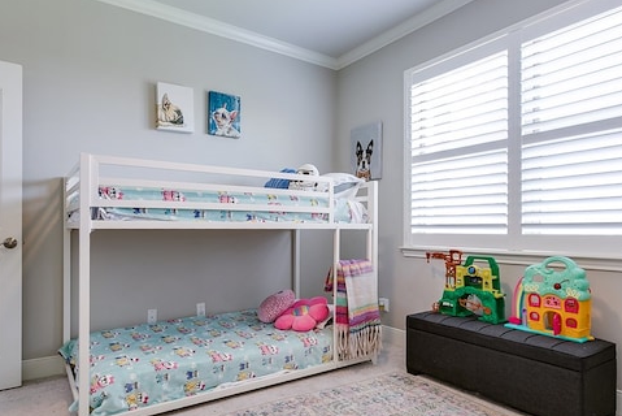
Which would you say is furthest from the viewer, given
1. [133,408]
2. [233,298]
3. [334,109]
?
[334,109]

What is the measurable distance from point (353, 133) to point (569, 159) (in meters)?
1.89

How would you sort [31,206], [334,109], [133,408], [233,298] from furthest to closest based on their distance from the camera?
[334,109] → [233,298] → [31,206] → [133,408]

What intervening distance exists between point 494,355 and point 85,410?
212 centimetres

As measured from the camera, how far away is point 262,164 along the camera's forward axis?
11.8 feet

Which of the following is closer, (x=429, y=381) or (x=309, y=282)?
(x=429, y=381)

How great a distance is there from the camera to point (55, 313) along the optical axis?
8.32 ft

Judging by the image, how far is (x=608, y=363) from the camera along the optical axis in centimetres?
203

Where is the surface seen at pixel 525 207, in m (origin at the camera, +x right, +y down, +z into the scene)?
(1.35, 0.00, 2.61)

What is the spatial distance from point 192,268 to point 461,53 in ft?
8.57

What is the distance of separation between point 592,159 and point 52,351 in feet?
11.6

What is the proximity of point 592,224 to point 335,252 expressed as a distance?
150cm

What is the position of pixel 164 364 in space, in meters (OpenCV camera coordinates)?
(-0.78, 0.83, 2.02)

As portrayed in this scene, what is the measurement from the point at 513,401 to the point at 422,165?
180 cm

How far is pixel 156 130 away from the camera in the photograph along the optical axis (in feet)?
9.93

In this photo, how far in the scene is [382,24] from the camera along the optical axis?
341 centimetres

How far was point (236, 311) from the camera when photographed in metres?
3.34

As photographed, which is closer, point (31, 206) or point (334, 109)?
point (31, 206)

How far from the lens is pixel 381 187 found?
361cm

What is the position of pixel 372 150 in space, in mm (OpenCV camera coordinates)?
(547, -519, 3685)

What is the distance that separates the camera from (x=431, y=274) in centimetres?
312

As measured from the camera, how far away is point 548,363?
199 centimetres
